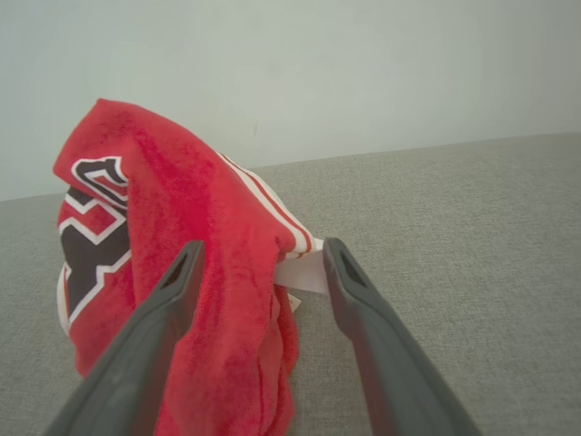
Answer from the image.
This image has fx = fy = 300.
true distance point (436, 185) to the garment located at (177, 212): 25 cm.
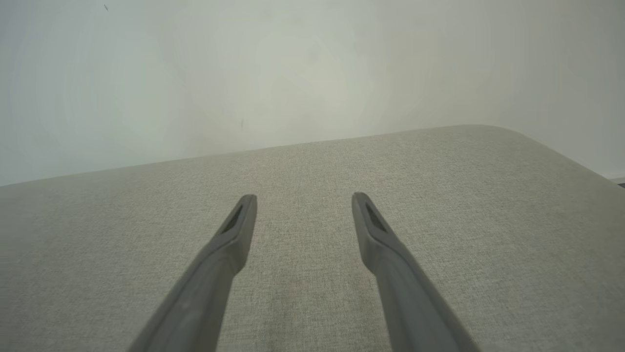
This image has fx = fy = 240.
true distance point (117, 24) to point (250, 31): 25 cm.
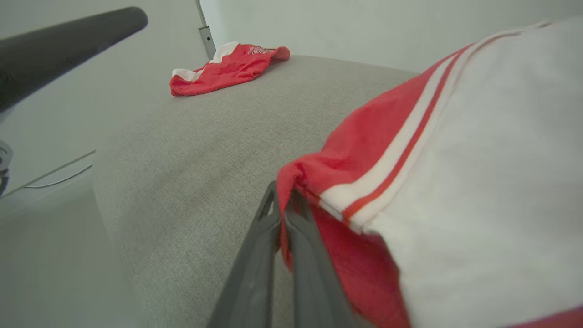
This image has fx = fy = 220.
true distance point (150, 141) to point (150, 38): 78 cm.
